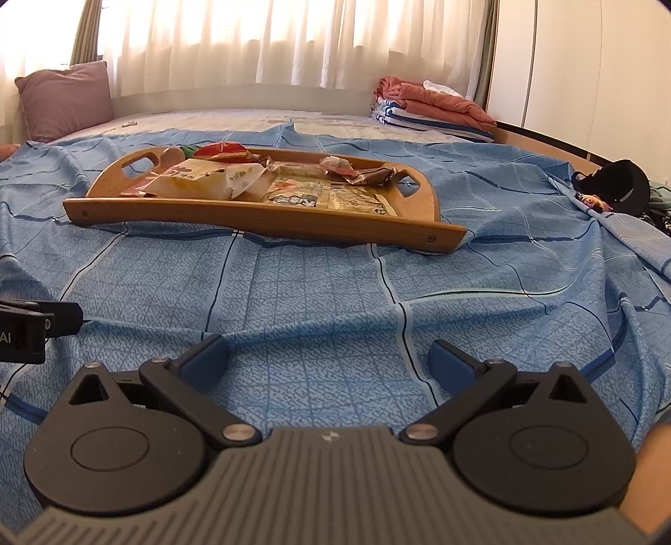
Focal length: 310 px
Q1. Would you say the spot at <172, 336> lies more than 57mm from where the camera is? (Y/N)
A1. Y

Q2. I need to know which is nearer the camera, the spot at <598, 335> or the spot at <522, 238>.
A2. The spot at <598, 335> is the nearer one.

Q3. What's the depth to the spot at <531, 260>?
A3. 263mm or so.

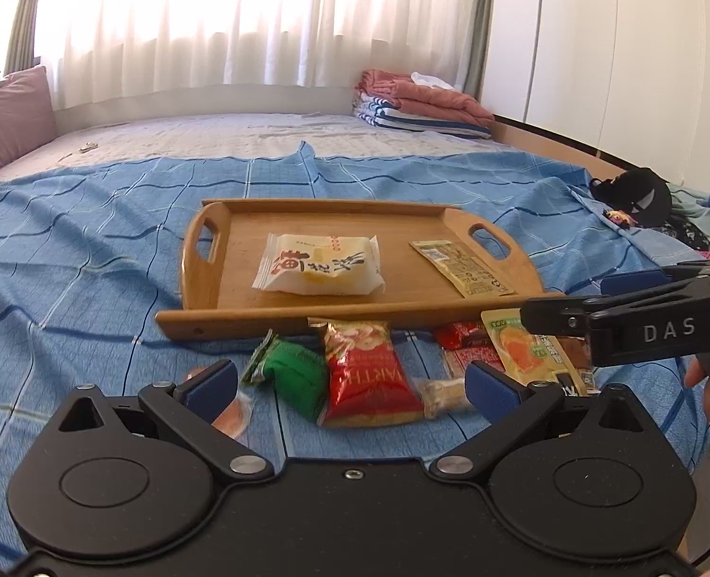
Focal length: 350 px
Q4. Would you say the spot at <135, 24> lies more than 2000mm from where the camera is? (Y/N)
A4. N

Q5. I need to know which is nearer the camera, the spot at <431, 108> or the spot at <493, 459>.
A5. The spot at <493, 459> is the nearer one.

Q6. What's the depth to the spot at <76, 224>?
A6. 321mm or so.

